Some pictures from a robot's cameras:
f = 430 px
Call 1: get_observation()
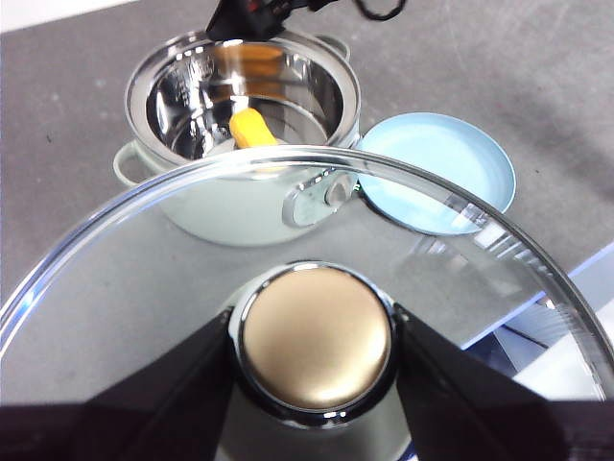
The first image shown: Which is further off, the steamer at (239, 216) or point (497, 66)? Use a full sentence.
Of the pair the steamer at (239, 216) and point (497, 66), the one farther out is point (497, 66).
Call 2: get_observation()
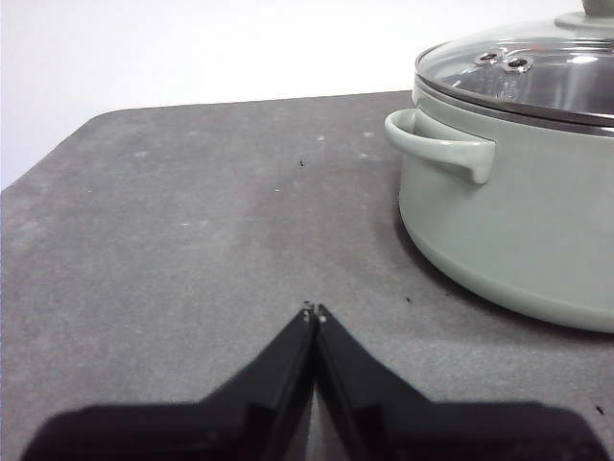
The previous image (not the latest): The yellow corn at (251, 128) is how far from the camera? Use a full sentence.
The distance from the camera to the yellow corn at (251, 128) comes out to 19.0 inches.
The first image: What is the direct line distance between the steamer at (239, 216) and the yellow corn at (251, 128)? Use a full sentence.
The 3D distance between the steamer at (239, 216) and the yellow corn at (251, 128) comes to 4.6 inches.
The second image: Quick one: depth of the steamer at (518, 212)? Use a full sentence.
The steamer at (518, 212) sits 9.5 inches from the camera.
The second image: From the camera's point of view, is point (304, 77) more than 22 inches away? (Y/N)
Y
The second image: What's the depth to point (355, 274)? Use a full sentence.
Point (355, 274) appears at a camera distance of 13.2 inches.
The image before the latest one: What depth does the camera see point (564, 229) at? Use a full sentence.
The distance from the camera to point (564, 229) is 21.0 inches.
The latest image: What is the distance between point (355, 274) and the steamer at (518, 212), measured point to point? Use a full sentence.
distance from point (355, 274) to the steamer at (518, 212) is roughly 5.2 inches
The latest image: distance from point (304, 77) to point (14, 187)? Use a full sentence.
Measured in 3D, the distance from point (304, 77) to point (14, 187) is 17.9 inches.
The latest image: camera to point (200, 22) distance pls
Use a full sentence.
Along the camera's viewing axis, point (200, 22) is 26.8 inches out.
